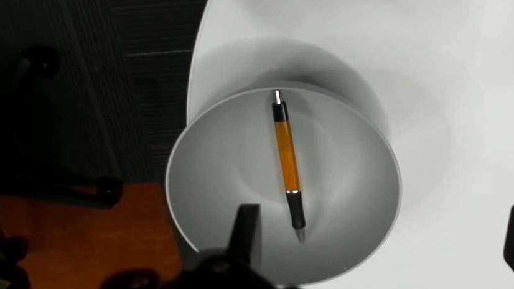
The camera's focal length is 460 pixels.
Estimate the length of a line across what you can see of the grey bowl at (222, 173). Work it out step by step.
True size ≈ 16.8 cm
Edges: (179, 137), (392, 224)
Size in the image = √((392 − 179)² + (224 − 137)²) = 230 px
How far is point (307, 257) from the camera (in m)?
0.39
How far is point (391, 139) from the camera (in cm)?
38.1
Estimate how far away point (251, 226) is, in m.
0.14
